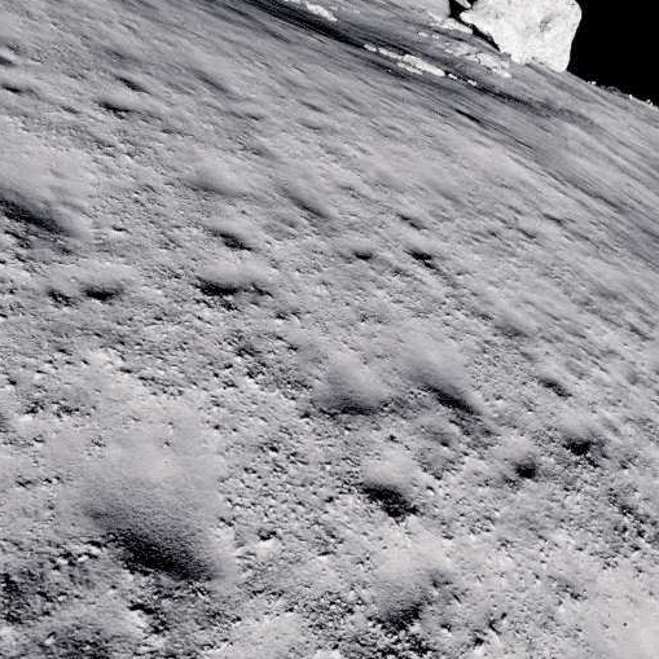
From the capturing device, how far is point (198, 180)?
660 centimetres

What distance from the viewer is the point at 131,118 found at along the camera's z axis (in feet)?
22.5

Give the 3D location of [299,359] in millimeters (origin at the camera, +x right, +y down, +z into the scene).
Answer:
(-385, 382, 5242)

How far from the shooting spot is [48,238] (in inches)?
187

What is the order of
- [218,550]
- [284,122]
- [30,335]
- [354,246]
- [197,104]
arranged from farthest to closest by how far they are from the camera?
[284,122]
[197,104]
[354,246]
[30,335]
[218,550]

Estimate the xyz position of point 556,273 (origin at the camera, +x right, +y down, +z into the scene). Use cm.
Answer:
(525, -129, 979)

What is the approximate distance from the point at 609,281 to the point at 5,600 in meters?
12.7

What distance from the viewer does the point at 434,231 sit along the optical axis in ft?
28.6

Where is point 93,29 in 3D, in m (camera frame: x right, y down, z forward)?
(-4.80, -6.09, 8.34)

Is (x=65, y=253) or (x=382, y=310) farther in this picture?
(x=382, y=310)

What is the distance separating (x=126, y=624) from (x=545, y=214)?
12.8 m

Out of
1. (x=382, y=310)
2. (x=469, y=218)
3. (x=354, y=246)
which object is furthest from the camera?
(x=469, y=218)

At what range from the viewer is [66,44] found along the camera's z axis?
7.51 metres

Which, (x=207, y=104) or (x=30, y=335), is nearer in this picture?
(x=30, y=335)

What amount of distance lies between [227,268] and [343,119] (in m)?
6.66

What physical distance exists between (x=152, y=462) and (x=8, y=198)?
372cm

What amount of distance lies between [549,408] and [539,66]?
51.5 m

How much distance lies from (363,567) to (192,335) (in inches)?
120

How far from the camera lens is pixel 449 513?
4.82 m

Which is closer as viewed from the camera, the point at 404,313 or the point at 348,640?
the point at 348,640

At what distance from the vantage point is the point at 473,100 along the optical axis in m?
17.7

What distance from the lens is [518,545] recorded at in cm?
497

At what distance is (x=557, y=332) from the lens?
8.23 meters
